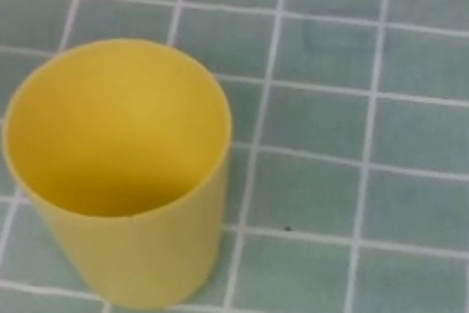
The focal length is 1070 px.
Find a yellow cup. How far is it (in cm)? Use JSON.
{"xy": [123, 169], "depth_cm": 43.6}
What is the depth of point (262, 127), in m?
0.48
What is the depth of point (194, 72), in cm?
38.6
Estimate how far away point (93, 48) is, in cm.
38.5
